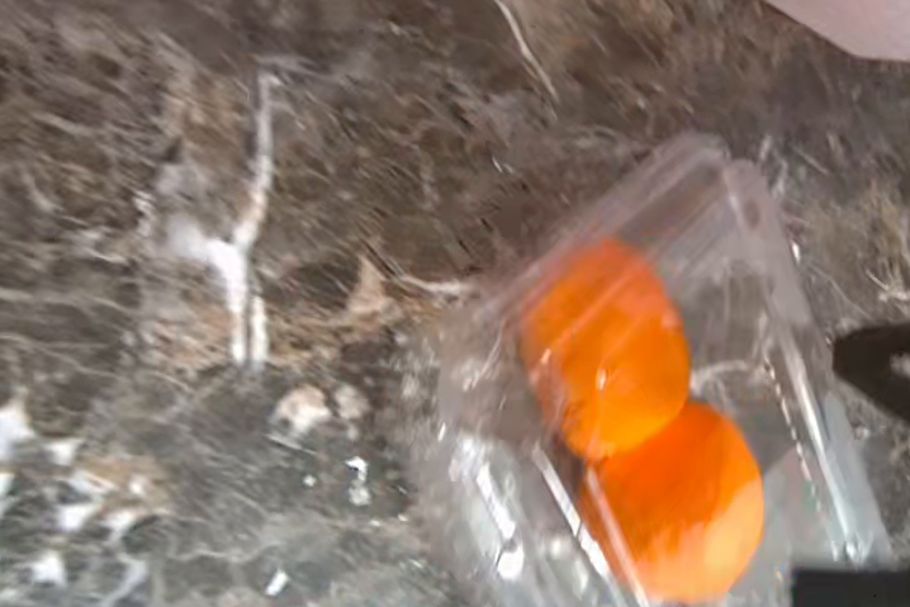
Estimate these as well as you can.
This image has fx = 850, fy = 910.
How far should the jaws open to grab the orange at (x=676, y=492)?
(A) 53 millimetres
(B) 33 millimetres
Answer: (A)
